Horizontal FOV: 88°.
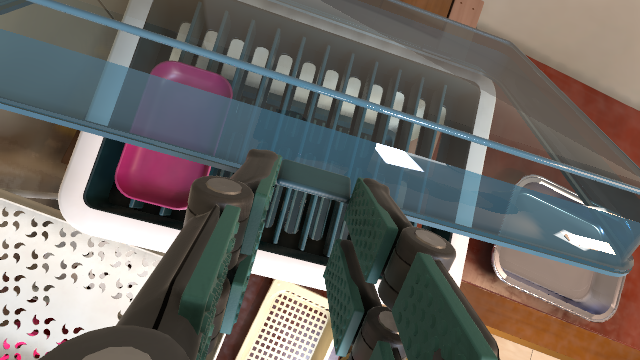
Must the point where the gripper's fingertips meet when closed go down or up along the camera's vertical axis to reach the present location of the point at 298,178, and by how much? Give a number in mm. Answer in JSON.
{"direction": "up", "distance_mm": 23}

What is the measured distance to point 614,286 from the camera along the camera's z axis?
0.77 meters

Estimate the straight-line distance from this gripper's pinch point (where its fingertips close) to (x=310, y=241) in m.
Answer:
0.23

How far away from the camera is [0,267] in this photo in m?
0.39

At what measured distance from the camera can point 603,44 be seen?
76.9 centimetres

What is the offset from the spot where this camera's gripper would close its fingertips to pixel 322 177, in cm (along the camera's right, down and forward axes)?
(0.7, -2.4, 1.6)

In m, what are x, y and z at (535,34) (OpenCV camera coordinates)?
(0.530, -0.358, 0.814)

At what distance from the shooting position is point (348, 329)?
107 mm

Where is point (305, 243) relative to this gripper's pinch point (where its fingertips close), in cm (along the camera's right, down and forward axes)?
(-0.8, 3.9, 19.6)

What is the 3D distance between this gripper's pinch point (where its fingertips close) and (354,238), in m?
0.02

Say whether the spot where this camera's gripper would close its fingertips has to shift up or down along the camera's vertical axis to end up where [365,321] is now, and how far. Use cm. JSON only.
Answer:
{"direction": "down", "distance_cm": 2.1}

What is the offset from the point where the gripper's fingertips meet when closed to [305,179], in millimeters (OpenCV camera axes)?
(0, -23, 12)

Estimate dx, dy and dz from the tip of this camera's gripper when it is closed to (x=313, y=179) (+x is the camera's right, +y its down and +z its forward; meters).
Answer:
(0.003, -0.023, 0.013)

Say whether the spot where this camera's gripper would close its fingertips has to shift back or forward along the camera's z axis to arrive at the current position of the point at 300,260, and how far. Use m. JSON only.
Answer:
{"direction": "forward", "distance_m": 0.184}

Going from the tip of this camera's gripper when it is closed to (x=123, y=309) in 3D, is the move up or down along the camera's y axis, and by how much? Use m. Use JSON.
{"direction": "down", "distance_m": 0.138}

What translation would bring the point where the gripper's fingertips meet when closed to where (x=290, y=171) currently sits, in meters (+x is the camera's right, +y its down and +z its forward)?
(-0.006, -0.026, 0.012)

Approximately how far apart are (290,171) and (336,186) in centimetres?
2.1

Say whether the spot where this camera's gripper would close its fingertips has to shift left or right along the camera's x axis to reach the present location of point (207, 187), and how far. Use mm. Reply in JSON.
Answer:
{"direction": "left", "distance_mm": 22}
